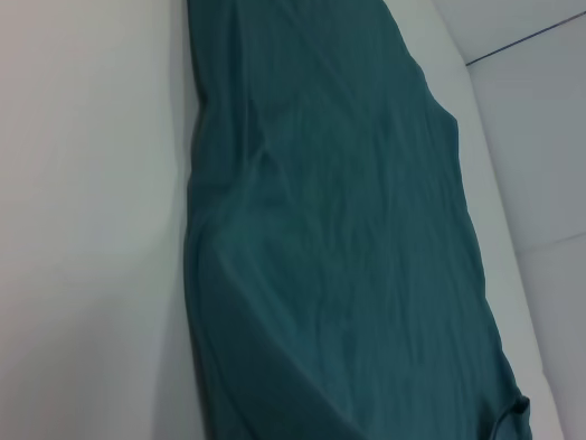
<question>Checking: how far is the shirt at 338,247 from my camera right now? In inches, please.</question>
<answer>Approximately 15.5 in.</answer>
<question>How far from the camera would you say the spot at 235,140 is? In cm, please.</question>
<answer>Approximately 30.9 cm.</answer>
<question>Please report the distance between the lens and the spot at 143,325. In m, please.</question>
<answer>Approximately 0.227 m.</answer>
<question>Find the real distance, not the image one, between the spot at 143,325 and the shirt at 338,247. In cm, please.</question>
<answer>Approximately 18.5 cm.</answer>
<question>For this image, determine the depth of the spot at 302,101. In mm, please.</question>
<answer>Approximately 427 mm.</answer>
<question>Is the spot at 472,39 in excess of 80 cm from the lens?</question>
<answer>Yes.</answer>
